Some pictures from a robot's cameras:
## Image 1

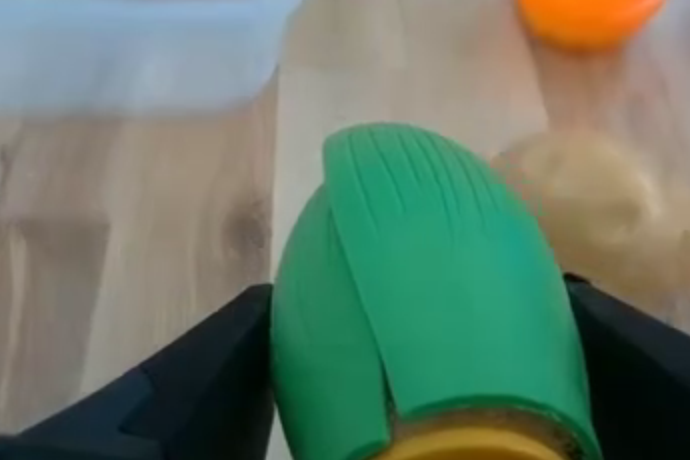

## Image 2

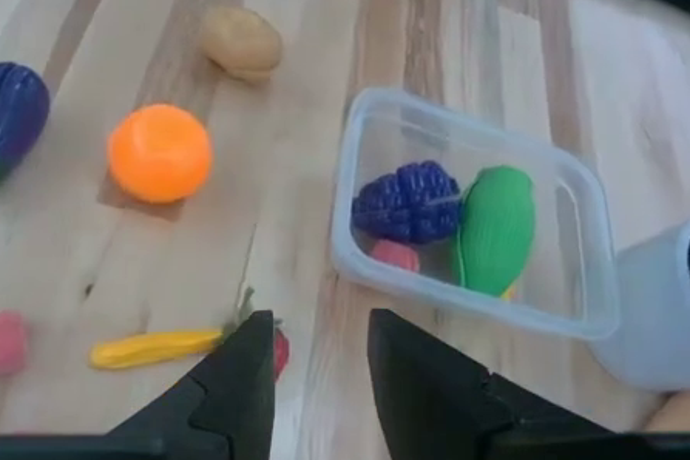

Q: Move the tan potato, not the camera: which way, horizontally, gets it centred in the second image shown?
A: right
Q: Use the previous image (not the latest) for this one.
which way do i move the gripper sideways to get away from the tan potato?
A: left
